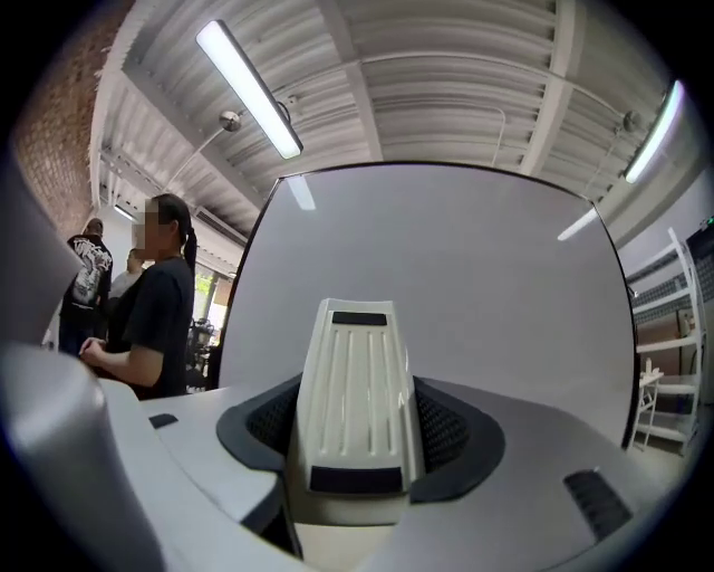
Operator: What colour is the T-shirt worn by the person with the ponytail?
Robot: The T-shirt is black or very dark.
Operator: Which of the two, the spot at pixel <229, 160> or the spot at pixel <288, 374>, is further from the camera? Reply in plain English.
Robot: The spot at pixel <229, 160> sits farther back.
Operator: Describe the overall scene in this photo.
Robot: This is a fisheye view of an indoor space with a pale metal ceiling and long bright lights. A big framed board fills the middle, behind a light ribbed piece set between dark curved parts. A few people are standing on the left, and there is a white rack on the right.
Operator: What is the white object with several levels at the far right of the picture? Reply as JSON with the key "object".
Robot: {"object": "shelving rack"}
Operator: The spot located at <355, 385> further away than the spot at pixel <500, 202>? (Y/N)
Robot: N
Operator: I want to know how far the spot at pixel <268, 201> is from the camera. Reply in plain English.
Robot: That's 46.1 centimeters.
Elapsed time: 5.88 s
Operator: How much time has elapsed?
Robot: The elapsed time is 5.88 s.
